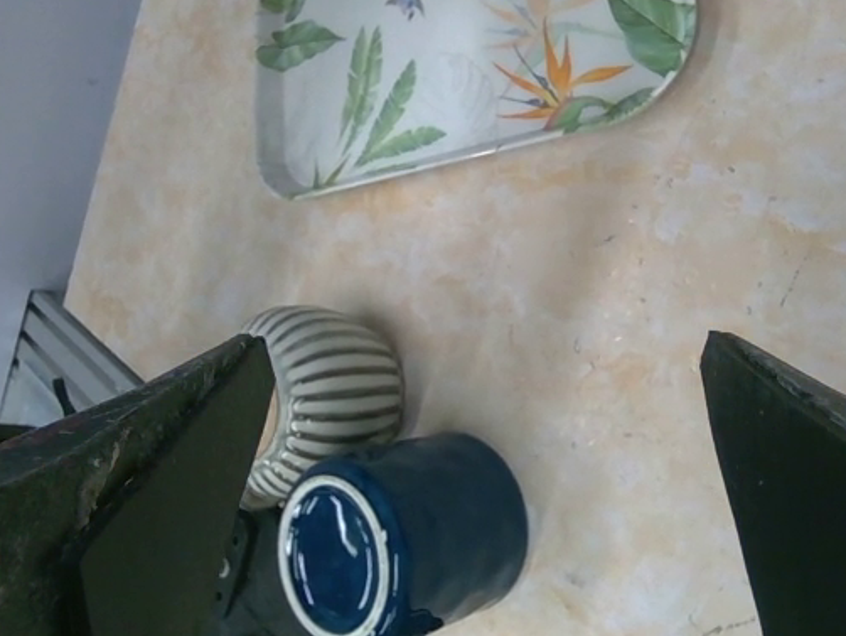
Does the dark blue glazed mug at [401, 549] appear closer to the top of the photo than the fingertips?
No.
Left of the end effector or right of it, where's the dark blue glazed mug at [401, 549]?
Should be left.
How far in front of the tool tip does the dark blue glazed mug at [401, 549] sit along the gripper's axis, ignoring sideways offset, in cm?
Around 1.6cm to go.
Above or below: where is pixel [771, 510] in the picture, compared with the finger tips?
In the picture, pixel [771, 510] is below the finger tips.
